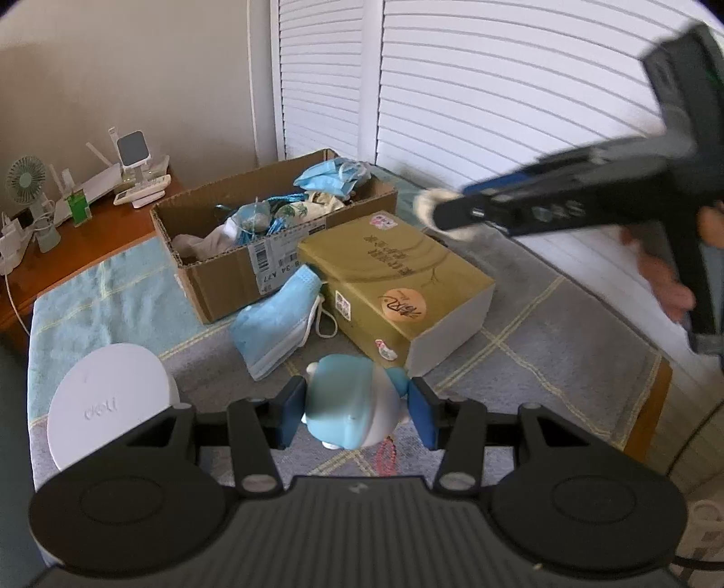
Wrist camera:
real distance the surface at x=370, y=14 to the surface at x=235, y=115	57.3 centimetres
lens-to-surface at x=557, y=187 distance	11.5 centimetres
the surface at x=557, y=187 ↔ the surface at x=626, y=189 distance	3.0 centimetres
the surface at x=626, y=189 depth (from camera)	9.4 centimetres
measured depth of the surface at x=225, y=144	85.4 centimetres
